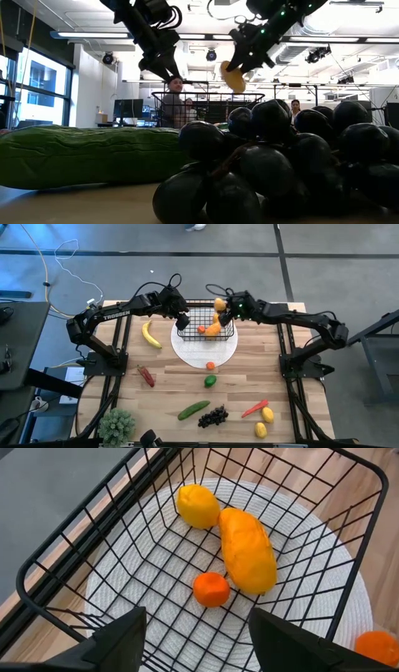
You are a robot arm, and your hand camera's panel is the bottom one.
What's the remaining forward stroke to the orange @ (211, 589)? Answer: 5.8 inches
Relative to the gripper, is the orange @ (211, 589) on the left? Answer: No
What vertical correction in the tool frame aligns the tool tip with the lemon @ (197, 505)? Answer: Up by 1.6 inches
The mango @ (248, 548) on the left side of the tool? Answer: No
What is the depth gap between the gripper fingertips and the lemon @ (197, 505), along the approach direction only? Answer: 8.5 inches
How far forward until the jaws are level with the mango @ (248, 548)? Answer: 6.4 inches
